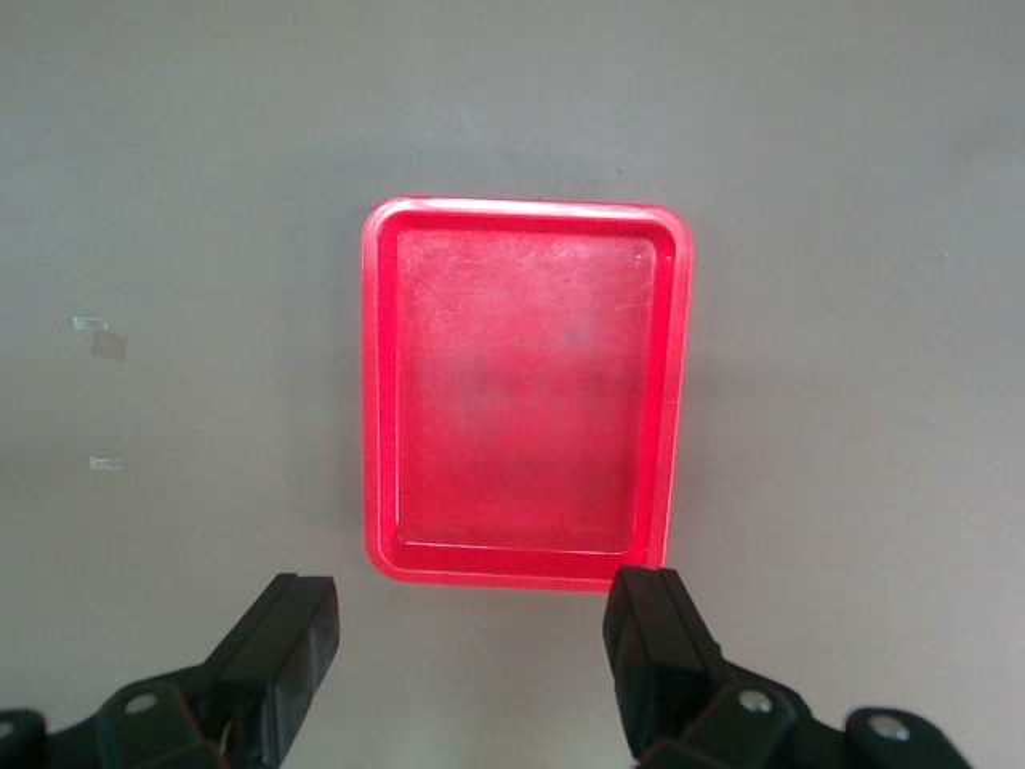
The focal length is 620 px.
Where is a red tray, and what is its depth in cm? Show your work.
Location: (524, 321)
Edges: (514, 587), (528, 203)
Apparent size = √((528 - 514)² + (587 - 203)²) = 384 px
Actual size ≈ 33.1 cm
Distance = focal length · actual size / apparent size = 620 · 33.1 / 384 = 53.4 cm
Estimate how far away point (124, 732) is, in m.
0.105
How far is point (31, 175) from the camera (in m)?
0.524
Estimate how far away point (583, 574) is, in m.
0.557
